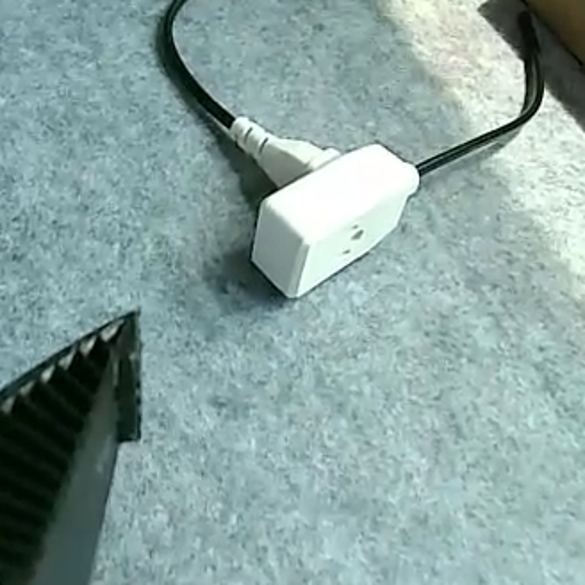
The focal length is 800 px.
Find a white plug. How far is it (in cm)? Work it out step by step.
Location: (330, 216)
Endpoints: (255, 265), (411, 164)
Size in the image = sqrt((411 - 255)**2 + (265 - 164)**2) = 186 px
True size ~ 5.6 cm
Distance = focal length * true size / size in the image = 800 * 5.6 / 186 = 24.1 cm
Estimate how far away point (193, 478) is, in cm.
20.6
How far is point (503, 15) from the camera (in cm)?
33.3
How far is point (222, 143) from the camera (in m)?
0.27
